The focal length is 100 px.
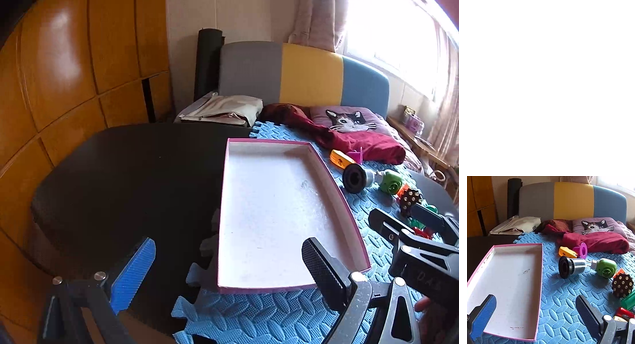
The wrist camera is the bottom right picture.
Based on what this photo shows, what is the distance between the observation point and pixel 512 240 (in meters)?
0.496

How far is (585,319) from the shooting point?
0.081 meters

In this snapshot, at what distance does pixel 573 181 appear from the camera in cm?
85.3

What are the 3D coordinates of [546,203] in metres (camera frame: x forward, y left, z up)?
(0.897, 0.027, 0.540)

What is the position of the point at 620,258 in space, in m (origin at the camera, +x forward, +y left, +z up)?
(0.369, -0.295, 0.010)

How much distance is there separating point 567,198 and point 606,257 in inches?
29.03

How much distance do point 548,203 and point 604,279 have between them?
876 millimetres

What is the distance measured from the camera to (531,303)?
207 millimetres

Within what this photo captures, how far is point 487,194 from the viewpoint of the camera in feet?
3.269

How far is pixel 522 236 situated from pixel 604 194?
87.9 cm

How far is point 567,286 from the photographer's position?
25.1 cm

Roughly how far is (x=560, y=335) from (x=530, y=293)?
4.50 inches

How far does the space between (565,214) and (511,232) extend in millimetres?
556

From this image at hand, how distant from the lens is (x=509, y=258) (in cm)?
33.1

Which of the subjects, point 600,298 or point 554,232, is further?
point 554,232

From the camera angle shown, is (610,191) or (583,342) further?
(610,191)

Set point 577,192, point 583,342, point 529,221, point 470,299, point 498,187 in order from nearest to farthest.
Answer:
point 583,342 < point 470,299 < point 529,221 < point 577,192 < point 498,187

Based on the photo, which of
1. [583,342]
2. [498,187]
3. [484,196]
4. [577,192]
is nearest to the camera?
[583,342]

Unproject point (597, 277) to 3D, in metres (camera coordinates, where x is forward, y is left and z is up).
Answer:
(0.281, -0.139, -0.048)

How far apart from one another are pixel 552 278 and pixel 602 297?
0.469 feet

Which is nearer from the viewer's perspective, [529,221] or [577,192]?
[529,221]

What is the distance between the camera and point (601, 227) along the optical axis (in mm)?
692

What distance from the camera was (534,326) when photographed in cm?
16.5
